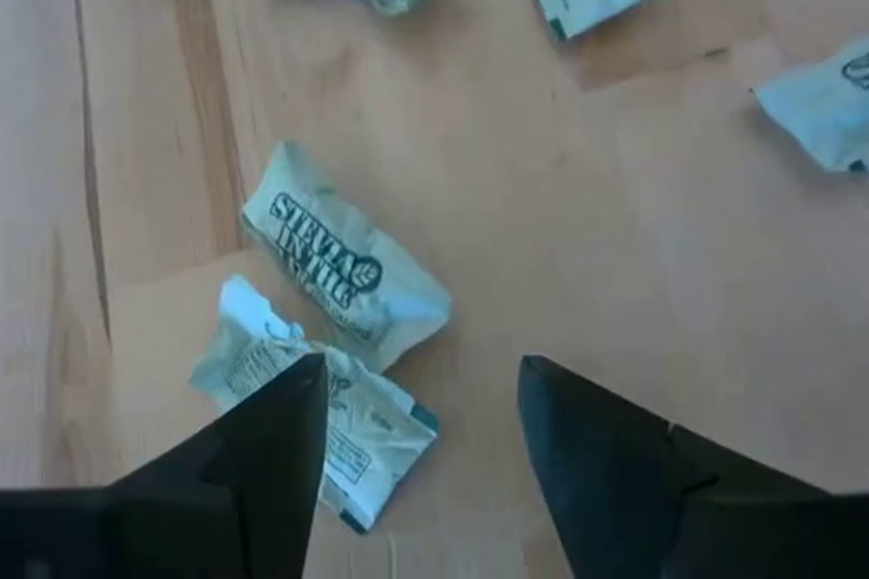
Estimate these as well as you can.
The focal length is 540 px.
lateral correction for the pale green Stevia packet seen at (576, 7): right
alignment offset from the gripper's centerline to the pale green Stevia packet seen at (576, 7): right 3.7 centimetres, up 7.4 centimetres
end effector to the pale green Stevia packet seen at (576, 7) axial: 4.6 centimetres
